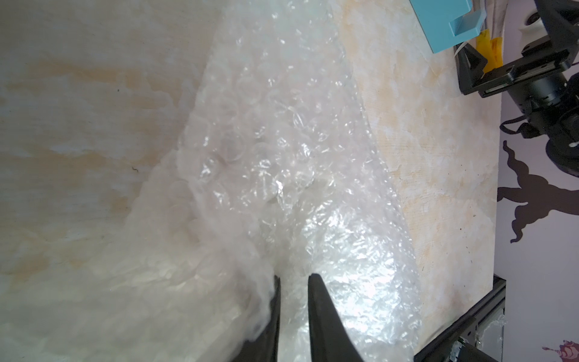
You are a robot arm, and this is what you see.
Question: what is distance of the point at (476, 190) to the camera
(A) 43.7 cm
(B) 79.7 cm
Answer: (A)

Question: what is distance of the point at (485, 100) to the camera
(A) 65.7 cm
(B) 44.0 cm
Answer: (B)

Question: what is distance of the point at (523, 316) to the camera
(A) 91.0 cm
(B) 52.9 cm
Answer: (B)

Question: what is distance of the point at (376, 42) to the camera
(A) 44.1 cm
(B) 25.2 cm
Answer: (B)

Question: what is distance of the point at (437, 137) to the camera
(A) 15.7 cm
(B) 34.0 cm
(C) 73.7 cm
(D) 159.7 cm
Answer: (B)

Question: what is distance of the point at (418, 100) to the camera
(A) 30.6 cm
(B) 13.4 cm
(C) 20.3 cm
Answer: (A)

